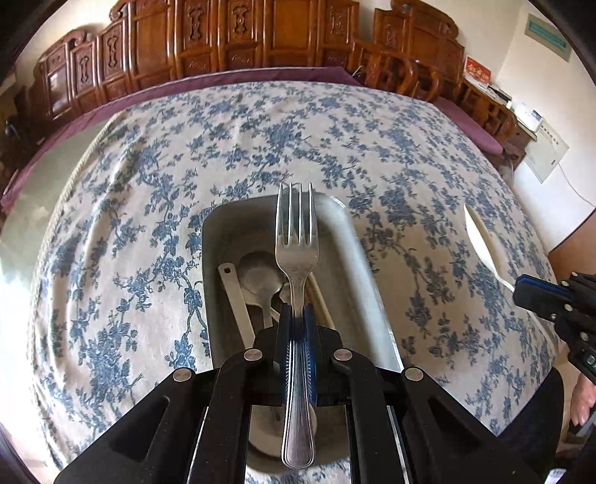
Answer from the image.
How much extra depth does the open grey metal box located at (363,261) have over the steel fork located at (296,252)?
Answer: about 2.9 centimeters
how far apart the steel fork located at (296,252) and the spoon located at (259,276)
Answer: about 6.5 centimeters
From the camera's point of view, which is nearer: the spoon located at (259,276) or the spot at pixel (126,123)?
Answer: the spoon located at (259,276)
